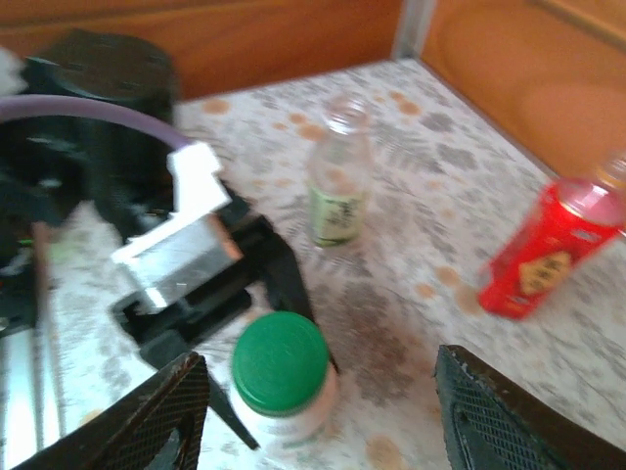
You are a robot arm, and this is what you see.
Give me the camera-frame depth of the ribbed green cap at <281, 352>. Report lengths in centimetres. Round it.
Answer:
15
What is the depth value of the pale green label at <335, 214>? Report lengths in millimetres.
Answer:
403
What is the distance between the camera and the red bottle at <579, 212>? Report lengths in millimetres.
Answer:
308
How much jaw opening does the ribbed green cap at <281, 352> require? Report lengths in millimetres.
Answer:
38
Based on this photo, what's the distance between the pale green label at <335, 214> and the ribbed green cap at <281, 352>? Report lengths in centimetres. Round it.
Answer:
27
